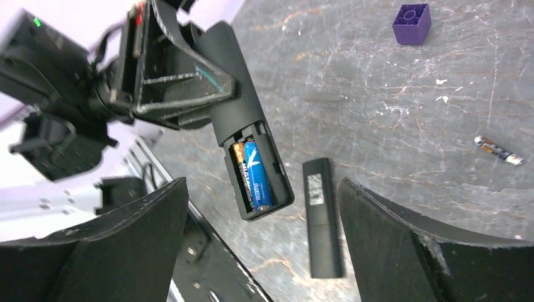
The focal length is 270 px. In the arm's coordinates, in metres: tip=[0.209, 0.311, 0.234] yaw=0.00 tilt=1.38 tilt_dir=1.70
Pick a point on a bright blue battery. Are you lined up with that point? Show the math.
Bright blue battery: at (262, 201)
Going straight down, the gripper lands at: (276, 189)
Offset right in the image: about -0.009 m
Offset up in the image: about -0.007 m
Image right, in the arm's axes = (cos(yaw), sin(yaw)) = (cos(0.00), sin(0.00)) = (1.000, 0.000)
Image up, in the arm's axes = (-sin(yaw), cos(yaw)) = (0.000, 1.000)
Move = offset right * image right + offset up * image up = -0.009 * (1.000, 0.000) + (-0.007) * (0.000, 1.000) = (-0.009, -0.007) m
Goal = tip + move = (0.209, 0.311) + (-0.009, -0.007) = (0.200, 0.304) m
Length of the move = sqrt((-0.009)^2 + (-0.007)^2) = 0.011 m
Lined up (within 0.02 m)? 0.011 < 0.02, so yes
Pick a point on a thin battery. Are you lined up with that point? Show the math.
Thin battery: at (494, 149)
Going straight down, the gripper lands at: (276, 189)
Offset right in the image: about 0.133 m
Offset up in the image: about 0.070 m
Image right, in the arm's axes = (cos(yaw), sin(yaw)) = (cos(0.00), sin(0.00)) = (1.000, 0.000)
Image up, in the arm's axes = (-sin(yaw), cos(yaw)) = (0.000, 1.000)
Move = offset right * image right + offset up * image up = 0.133 * (1.000, 0.000) + 0.070 * (0.000, 1.000) = (0.133, 0.070) m
Goal = tip + move = (0.209, 0.311) + (0.133, 0.070) = (0.342, 0.381) m
Length of the move = sqrt(0.133^2 + 0.070^2) = 0.150 m
Lined up (within 0.02 m)? 0.150 >= 0.02, so no
